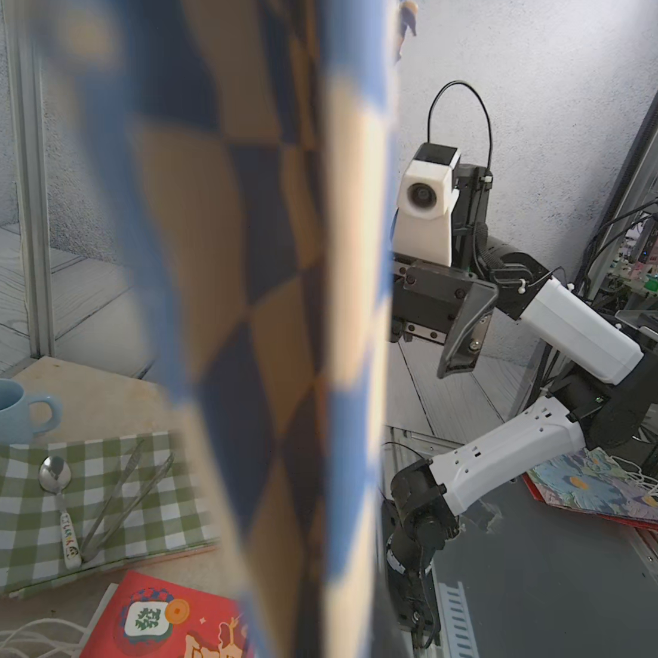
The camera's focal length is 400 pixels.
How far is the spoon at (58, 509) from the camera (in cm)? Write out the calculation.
Real size ≈ 15.4 cm
Edge pixels: (53, 455), (65, 568)
Size in pixels = sqrt((65 - 53)^2 + (568 - 455)^2) = 114 px
Distance = focal length * real size / size in pixels = 400 * 15.4 / 114 = 54.0 cm
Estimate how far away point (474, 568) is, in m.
0.621
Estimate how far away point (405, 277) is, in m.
0.323
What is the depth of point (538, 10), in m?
0.596
